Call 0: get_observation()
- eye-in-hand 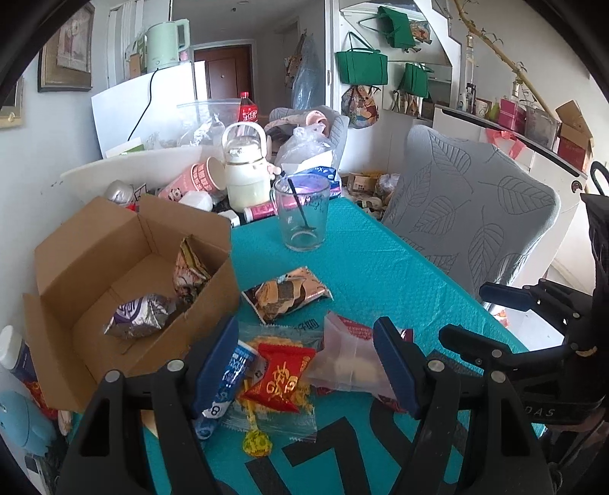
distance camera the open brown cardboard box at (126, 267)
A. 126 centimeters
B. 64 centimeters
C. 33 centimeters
C
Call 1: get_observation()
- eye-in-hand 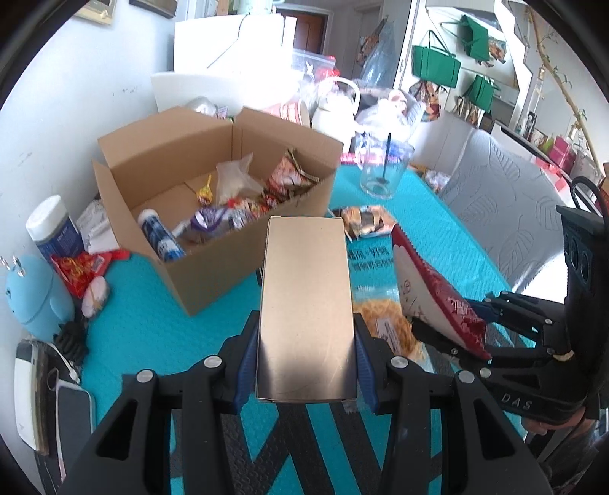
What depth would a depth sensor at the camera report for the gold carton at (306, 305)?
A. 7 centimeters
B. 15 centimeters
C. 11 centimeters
C
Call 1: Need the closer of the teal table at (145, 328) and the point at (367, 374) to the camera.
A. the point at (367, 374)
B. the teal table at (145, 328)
A
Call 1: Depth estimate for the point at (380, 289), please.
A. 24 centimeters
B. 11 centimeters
A
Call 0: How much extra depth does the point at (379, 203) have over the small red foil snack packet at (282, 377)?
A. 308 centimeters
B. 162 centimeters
B
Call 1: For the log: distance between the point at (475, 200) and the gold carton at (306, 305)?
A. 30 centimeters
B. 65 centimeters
B
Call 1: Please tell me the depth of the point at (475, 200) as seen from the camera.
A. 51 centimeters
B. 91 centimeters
A
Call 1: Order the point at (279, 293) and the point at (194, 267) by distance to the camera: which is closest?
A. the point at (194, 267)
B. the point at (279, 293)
B
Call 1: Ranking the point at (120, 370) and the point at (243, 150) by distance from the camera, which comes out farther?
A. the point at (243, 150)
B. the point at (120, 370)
A
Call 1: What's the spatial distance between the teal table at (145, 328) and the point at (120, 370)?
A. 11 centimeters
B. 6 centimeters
B
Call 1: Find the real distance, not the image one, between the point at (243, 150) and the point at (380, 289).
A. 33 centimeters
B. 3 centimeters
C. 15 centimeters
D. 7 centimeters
A
